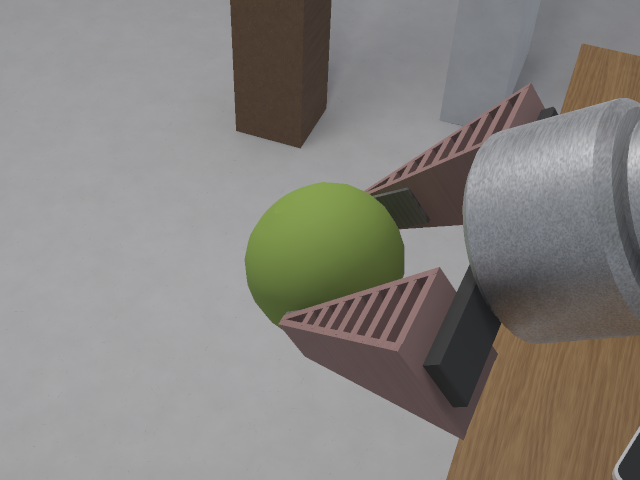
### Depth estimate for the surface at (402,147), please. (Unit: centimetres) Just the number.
204.4

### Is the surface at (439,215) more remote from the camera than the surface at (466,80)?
no

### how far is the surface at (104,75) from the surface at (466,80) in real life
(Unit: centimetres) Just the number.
93.0

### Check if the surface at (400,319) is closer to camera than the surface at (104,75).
yes

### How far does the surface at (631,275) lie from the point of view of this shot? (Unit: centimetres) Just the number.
22.8

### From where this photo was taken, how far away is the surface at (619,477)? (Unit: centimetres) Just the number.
54.9

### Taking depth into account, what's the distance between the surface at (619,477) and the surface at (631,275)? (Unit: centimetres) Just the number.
36.9

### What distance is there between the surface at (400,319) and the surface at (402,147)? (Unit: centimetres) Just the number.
181.8

